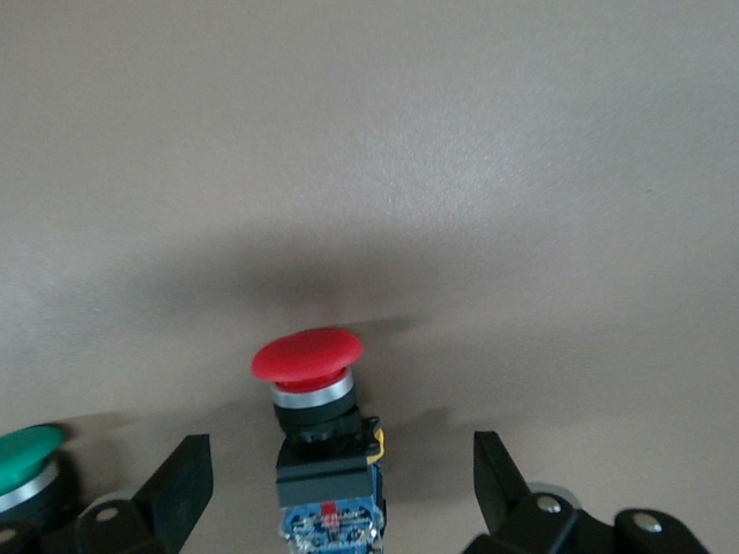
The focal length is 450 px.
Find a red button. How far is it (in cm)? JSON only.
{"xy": [304, 362], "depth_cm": 15.8}
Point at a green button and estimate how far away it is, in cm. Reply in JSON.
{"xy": [27, 447], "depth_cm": 17.3}
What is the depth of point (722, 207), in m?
0.170
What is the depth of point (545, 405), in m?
0.181
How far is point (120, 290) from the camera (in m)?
0.178
